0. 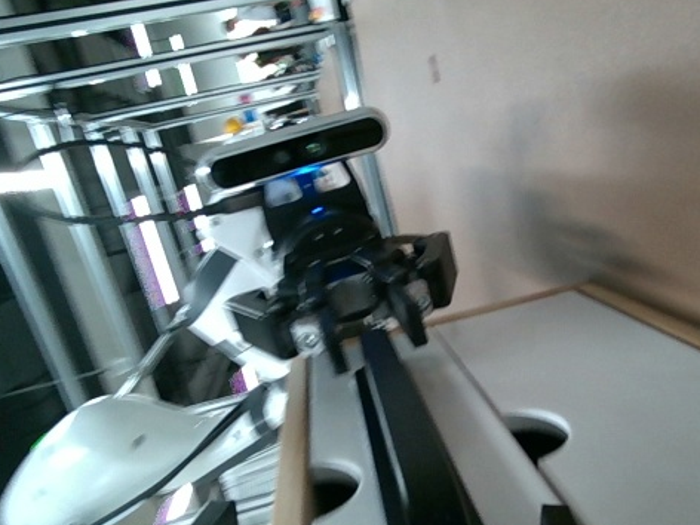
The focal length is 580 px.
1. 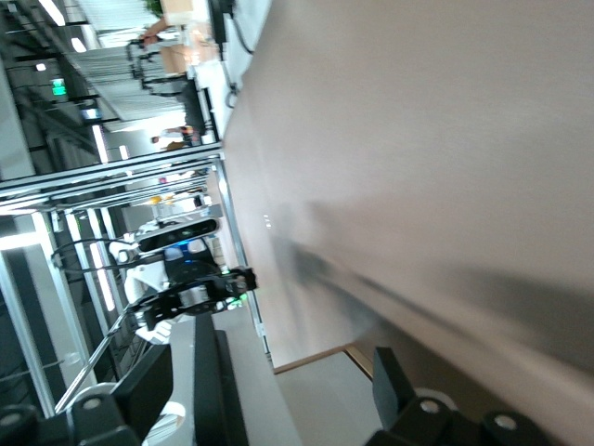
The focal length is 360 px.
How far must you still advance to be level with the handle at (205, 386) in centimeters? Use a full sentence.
The along-axis distance from the fingertips to the handle at (205, 386) works out to 7.7 cm.
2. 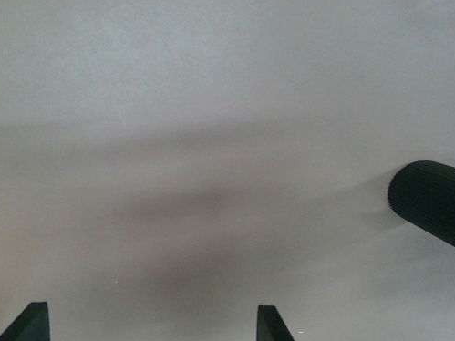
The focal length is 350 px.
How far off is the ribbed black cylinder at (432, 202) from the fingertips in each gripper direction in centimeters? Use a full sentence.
To land the fingertips on the ribbed black cylinder at (432, 202), translate the gripper 34.2 cm to the right, 0.0 cm up and 28.7 cm forward.
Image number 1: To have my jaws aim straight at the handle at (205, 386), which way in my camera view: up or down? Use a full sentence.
In the wrist camera frame, the gripper points at the handle at (205, 386) by going down.
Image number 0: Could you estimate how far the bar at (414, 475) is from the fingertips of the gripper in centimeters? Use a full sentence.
The separation between the fingertips and the bar at (414, 475) measures 2.6 cm.
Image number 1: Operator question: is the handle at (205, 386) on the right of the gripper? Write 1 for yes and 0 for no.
0
